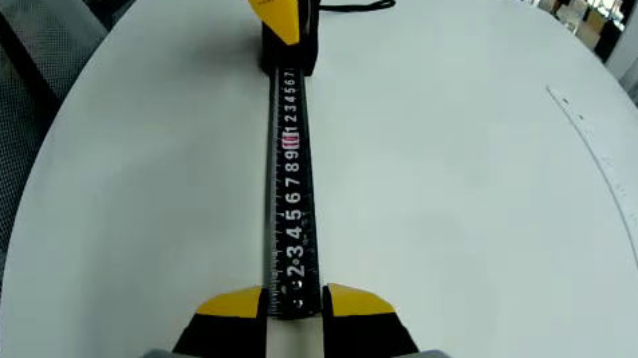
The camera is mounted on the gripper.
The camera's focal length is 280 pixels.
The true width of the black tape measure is 2.2 cm.
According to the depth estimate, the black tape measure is 11.9 cm from the camera.
